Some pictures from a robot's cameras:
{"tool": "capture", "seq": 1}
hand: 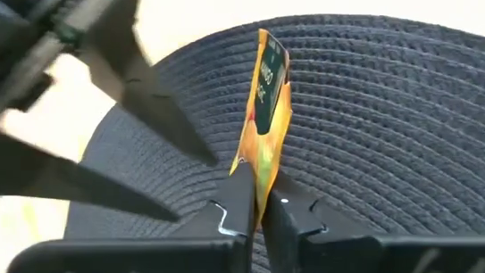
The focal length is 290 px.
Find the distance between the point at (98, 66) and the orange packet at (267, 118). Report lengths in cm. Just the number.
7.1
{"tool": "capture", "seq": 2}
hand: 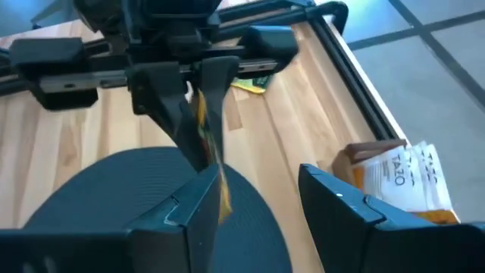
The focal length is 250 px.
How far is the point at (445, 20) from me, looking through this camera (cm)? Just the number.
153.3
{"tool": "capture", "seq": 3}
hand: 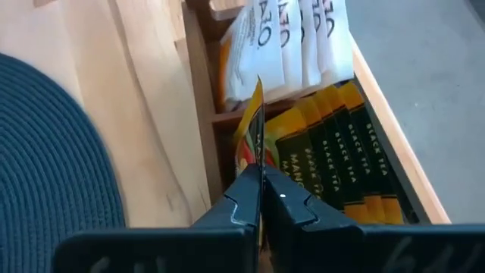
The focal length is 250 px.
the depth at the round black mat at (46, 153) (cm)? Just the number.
19.6
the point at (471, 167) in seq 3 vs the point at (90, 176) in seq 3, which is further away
point at (471, 167) in seq 3
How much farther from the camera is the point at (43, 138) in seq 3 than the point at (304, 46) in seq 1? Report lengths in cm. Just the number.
6.6
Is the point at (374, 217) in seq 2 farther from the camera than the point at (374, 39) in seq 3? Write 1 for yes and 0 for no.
0
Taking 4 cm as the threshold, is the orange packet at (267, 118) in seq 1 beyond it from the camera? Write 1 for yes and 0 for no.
1
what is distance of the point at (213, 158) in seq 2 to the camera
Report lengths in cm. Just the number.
15.5
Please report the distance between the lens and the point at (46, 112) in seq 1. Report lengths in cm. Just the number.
27.5
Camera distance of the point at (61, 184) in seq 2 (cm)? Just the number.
37.4
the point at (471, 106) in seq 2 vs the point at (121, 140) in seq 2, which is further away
point at (471, 106) in seq 2
